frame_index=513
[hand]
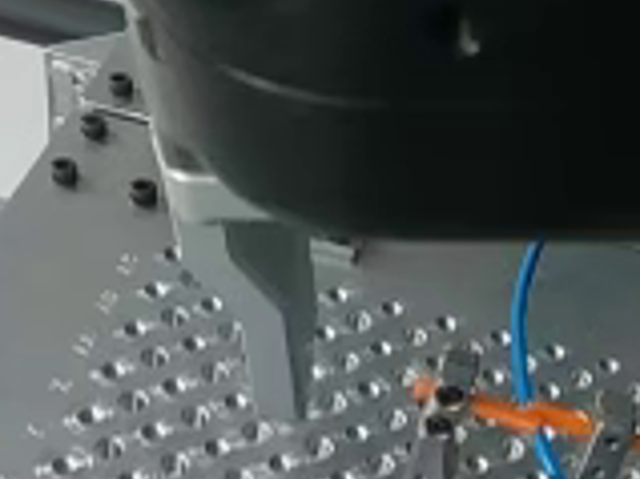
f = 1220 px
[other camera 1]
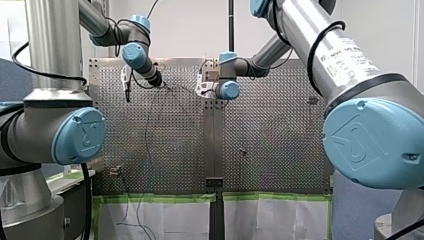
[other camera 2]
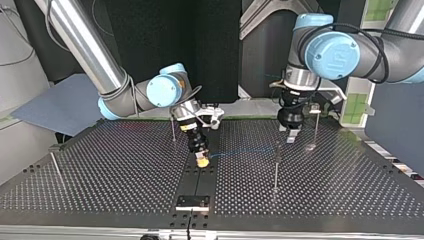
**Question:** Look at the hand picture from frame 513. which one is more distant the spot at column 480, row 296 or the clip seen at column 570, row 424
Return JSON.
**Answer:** {"estimate": "spot at column 480, row 296"}

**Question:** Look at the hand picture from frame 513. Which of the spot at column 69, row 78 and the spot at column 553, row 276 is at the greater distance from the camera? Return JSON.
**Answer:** {"estimate": "spot at column 69, row 78"}

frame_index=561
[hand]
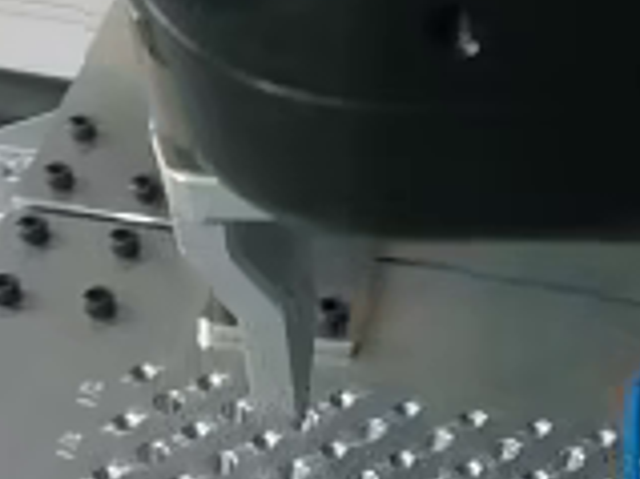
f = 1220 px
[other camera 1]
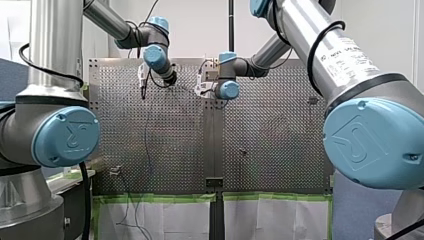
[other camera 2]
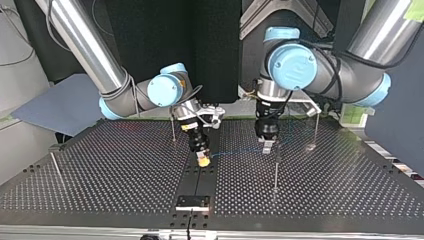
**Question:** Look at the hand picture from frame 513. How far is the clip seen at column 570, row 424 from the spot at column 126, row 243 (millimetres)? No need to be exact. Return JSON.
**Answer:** {"estimate_mm": 285}

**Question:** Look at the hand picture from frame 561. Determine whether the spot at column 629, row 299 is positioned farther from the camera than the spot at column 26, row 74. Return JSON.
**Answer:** {"estimate": false}

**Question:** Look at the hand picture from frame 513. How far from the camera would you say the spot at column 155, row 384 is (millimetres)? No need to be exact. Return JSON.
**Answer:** {"estimate_mm": 394}

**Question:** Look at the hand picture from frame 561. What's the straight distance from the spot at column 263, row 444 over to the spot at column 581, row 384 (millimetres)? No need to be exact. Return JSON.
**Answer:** {"estimate_mm": 103}

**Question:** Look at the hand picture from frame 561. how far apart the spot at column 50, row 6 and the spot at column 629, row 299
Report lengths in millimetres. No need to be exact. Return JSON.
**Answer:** {"estimate_mm": 1524}

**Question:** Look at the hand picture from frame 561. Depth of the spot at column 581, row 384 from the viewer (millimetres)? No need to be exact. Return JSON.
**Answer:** {"estimate_mm": 380}

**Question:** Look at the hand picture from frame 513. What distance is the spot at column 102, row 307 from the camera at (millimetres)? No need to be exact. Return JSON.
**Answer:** {"estimate_mm": 418}

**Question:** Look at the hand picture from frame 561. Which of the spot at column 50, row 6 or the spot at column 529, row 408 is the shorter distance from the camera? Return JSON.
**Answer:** {"estimate": "spot at column 529, row 408"}

